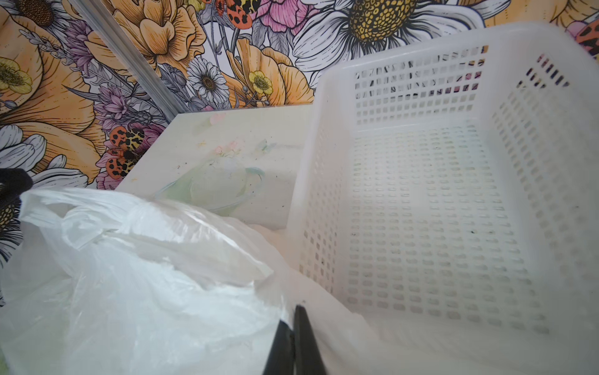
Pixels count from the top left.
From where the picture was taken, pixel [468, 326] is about 19.7 cm away.
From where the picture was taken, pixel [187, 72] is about 57.9 cm away.
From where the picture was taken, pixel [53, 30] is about 45.8 cm away.
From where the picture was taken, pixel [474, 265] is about 22.0 cm away.
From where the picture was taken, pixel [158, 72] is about 61.2 cm away.
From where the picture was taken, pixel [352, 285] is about 24.6 cm away.
